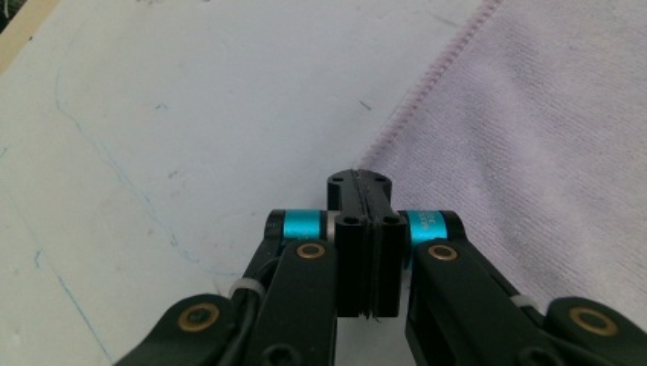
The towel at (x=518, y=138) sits 4 in from the camera.
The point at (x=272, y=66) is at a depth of 5 in.
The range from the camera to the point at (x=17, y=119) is 7 in.
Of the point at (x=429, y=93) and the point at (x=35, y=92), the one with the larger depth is the point at (x=35, y=92).
